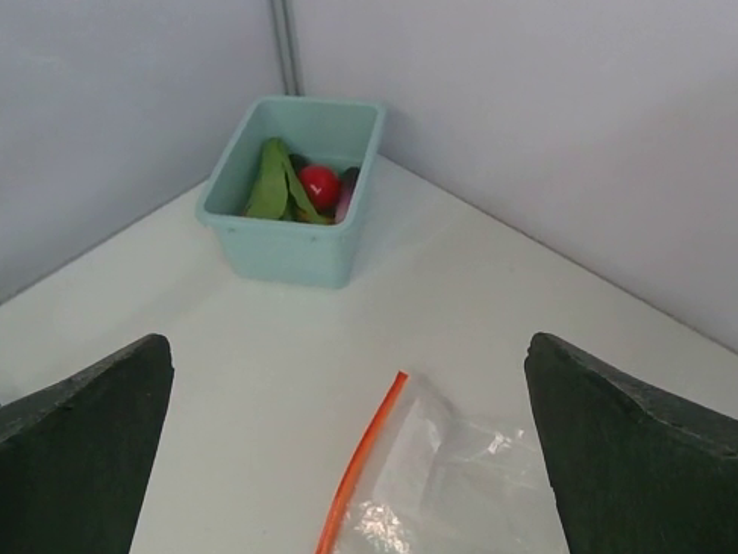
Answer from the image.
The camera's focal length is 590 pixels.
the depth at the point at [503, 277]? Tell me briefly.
In this image, the depth of the point at [503, 277] is roughly 0.863 m.
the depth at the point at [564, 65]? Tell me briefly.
In this image, the depth of the point at [564, 65] is roughly 0.717 m.
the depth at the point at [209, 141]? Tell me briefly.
In this image, the depth of the point at [209, 141] is roughly 1.089 m.
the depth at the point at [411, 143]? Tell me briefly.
In this image, the depth of the point at [411, 143] is roughly 1.006 m.
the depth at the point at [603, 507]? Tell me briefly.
In this image, the depth of the point at [603, 507] is roughly 0.105 m.
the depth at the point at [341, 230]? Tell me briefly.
In this image, the depth of the point at [341, 230] is roughly 0.733 m.
